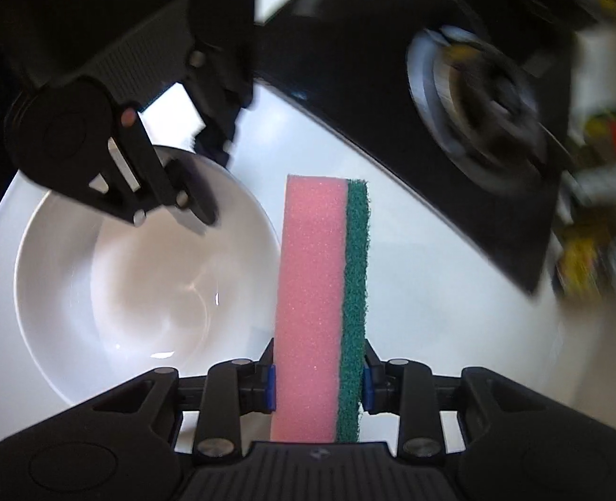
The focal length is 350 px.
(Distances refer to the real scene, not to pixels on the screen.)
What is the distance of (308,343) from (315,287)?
0.057 ft

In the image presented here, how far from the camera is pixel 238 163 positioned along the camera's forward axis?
26.3cm

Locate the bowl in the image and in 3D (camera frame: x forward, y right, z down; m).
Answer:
(140, 287), at (0.231, -0.120, 0.025)

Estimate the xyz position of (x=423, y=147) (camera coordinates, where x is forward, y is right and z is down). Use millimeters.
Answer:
(309, 107, -97)

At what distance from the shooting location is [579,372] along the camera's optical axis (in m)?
0.361

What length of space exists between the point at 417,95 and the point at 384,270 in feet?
0.562

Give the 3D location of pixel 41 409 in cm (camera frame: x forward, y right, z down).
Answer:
(20.2, -21.6, 12.5)

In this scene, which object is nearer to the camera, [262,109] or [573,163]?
[262,109]

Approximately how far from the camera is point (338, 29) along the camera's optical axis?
29.1cm

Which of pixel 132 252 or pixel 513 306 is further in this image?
pixel 513 306

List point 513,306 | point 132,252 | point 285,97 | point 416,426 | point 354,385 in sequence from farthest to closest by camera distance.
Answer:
point 513,306 > point 285,97 > point 132,252 > point 354,385 > point 416,426

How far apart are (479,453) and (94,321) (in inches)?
9.70

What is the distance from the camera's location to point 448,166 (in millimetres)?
317

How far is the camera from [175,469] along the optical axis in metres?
0.048

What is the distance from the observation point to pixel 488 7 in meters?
0.355

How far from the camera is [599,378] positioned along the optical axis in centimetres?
32.9

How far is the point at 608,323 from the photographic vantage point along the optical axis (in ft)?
1.163

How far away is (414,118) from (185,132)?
0.672 feet
